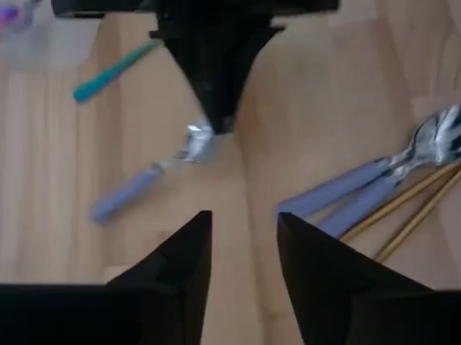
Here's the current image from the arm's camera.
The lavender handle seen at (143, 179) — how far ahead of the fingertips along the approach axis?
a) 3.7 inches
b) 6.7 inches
b
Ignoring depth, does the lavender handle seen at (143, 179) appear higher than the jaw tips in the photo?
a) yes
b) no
a
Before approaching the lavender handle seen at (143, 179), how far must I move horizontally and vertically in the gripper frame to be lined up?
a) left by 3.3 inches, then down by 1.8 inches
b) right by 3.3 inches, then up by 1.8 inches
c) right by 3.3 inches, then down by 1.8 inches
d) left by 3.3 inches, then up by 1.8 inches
a
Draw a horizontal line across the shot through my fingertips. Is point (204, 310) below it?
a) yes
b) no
a
